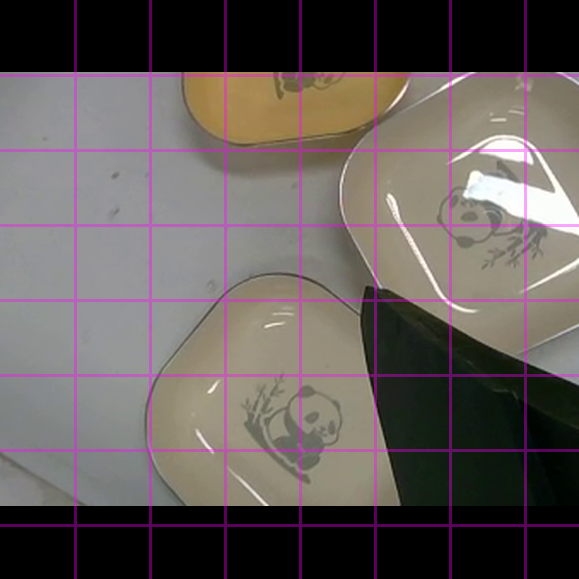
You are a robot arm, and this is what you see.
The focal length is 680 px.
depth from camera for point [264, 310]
roughly 417 mm
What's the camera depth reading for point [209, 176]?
roughly 438 mm
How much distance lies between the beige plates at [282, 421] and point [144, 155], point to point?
roughly 198 mm
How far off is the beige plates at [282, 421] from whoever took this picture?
roughly 405 mm
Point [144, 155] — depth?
roughly 451 mm
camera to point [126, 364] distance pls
roughly 433 mm
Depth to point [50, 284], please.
roughly 454 mm
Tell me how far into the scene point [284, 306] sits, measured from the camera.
roughly 415 mm
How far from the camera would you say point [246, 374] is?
roughly 413 mm
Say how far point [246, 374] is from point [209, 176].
roughly 130 mm
